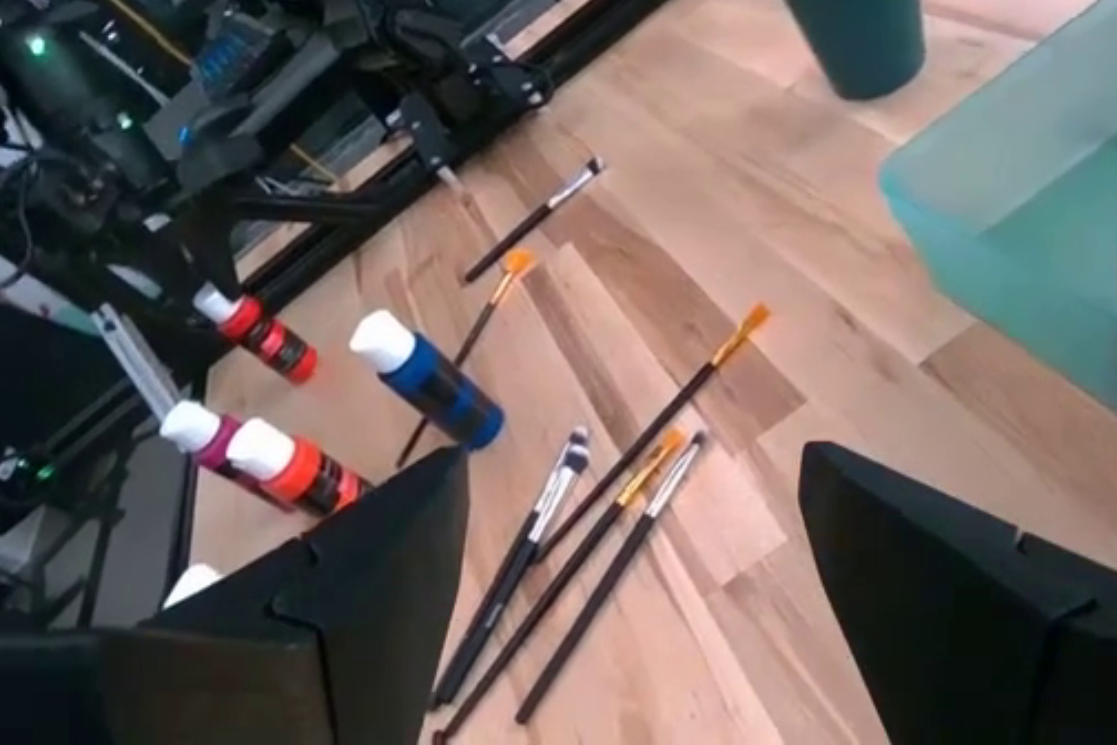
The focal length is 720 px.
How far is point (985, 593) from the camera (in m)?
0.065
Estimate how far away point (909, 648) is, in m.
0.078
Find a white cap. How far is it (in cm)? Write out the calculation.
Position in the image: (384, 342)
Opposite edges: (360, 322), (405, 362)
Size in the image = √((405 − 360)² + (362 − 322)²) = 60 px
Real size ≈ 3.1 cm
Depth = focal length × real size / size in the image = 720 × 3.1 / 60 = 37.2 cm
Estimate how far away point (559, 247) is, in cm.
51.0
